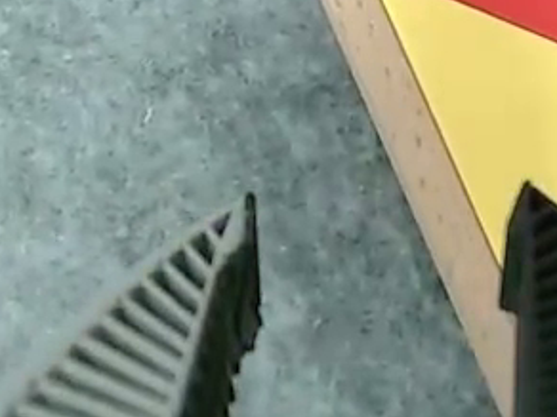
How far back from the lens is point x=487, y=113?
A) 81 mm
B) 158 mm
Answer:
B)
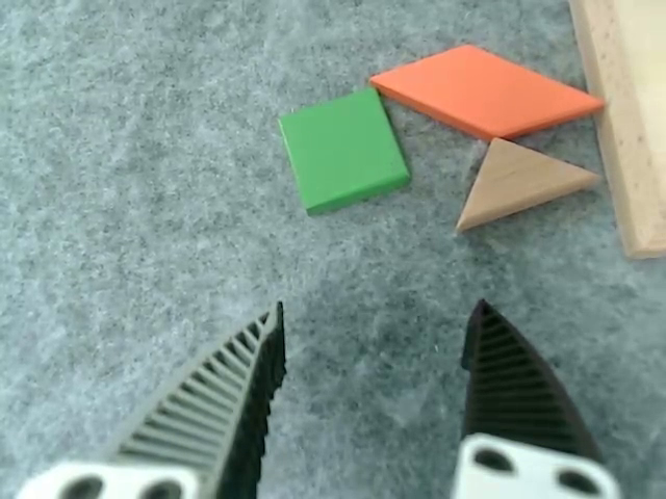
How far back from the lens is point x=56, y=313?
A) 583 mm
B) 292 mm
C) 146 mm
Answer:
C)
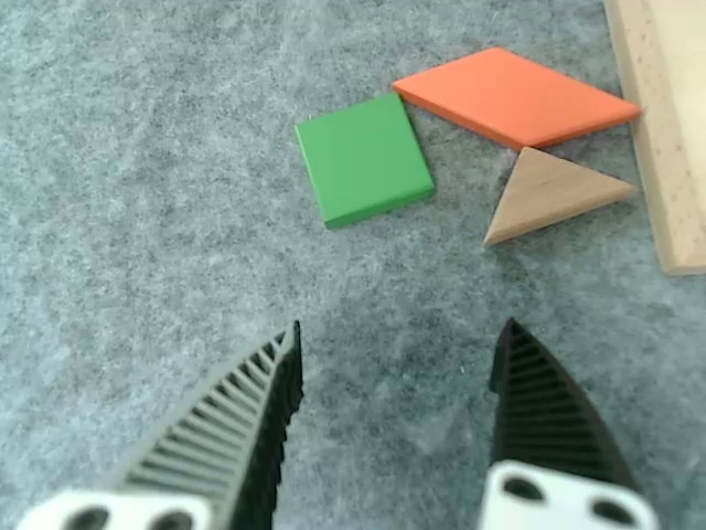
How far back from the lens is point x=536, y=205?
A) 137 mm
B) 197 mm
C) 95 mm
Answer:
A)
